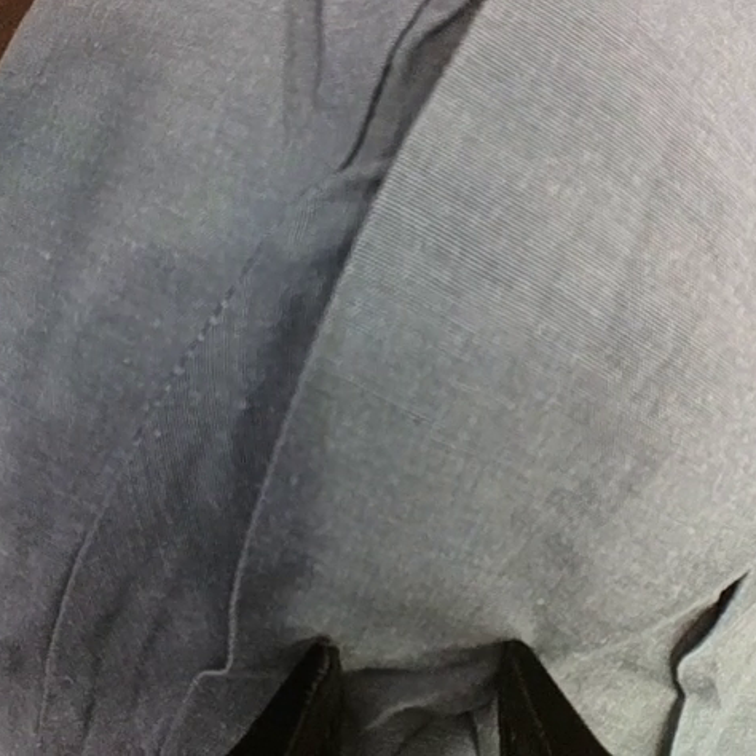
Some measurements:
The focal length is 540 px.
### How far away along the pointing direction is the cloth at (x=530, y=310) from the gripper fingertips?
0.019 m

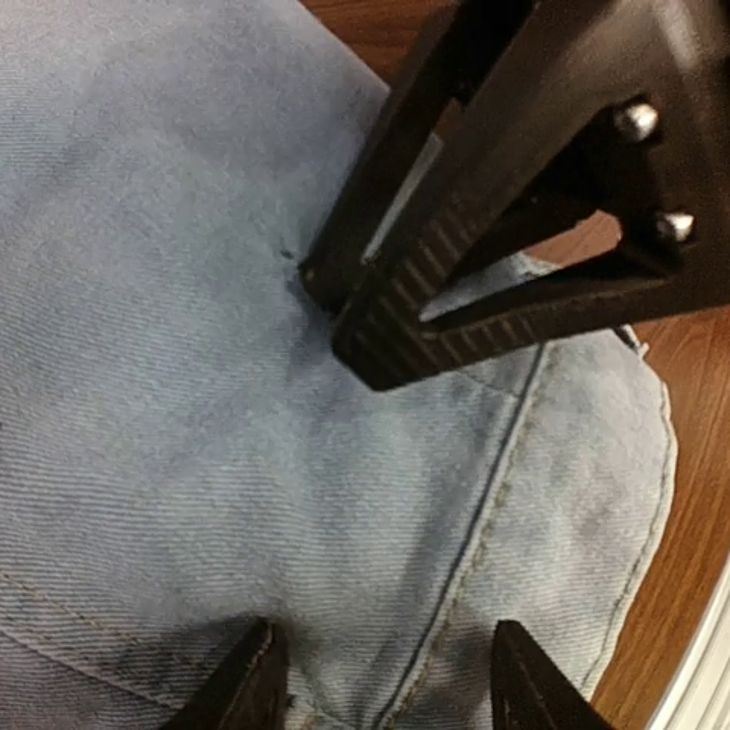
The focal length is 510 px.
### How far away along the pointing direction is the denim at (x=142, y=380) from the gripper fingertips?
0.026 m

